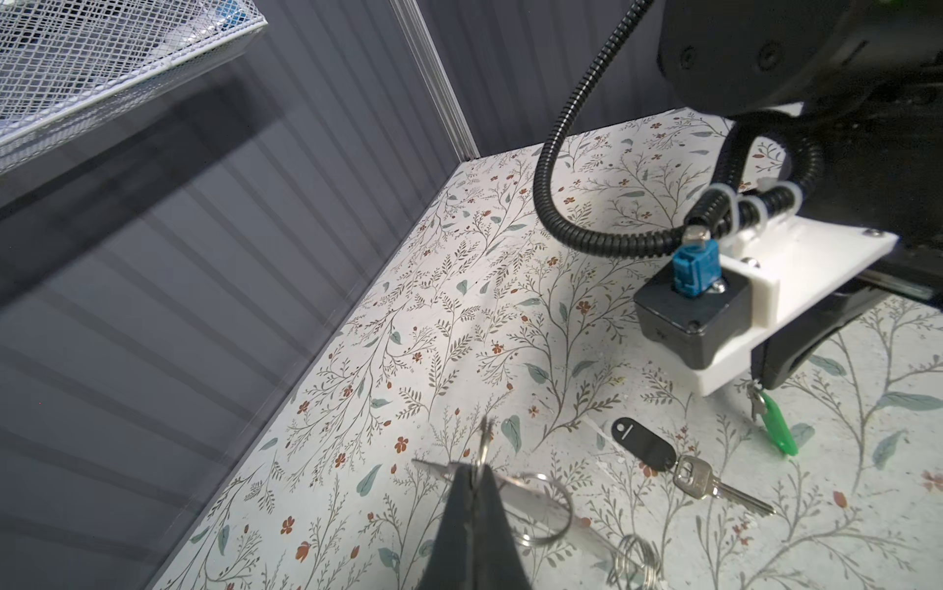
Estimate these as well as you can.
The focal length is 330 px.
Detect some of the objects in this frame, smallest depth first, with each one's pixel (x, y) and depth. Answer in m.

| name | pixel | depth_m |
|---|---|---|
| silver key | [693, 475] | 0.232 |
| black key fob | [651, 450] | 0.251 |

